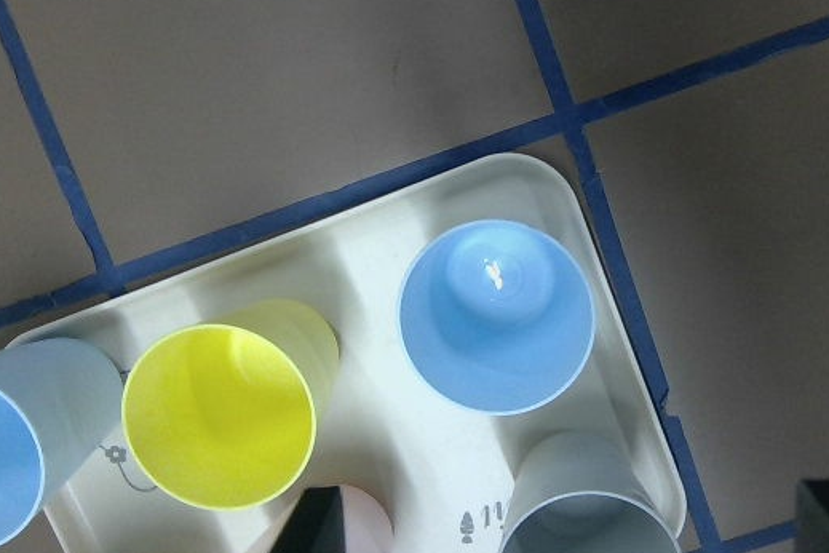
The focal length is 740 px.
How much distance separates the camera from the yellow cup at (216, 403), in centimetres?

Somewhere near 32.5 cm.

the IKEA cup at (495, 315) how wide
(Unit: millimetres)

Around 79 mm, I'd say.

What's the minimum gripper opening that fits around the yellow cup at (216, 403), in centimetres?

About 8.5 cm, judging by the image.

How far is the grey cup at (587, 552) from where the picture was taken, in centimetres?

34.7 cm.

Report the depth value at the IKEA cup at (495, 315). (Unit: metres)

0.353 m from the camera.

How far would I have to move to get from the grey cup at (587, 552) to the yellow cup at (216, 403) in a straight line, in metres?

It comes to 0.183 m.

